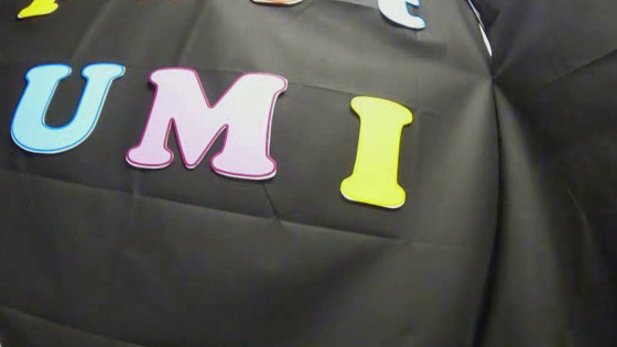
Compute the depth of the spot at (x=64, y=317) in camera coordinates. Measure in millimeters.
Approximately 626 mm.
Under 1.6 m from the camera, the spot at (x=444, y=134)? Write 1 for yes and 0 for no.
1
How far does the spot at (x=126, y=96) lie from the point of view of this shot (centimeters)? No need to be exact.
86 cm from the camera.
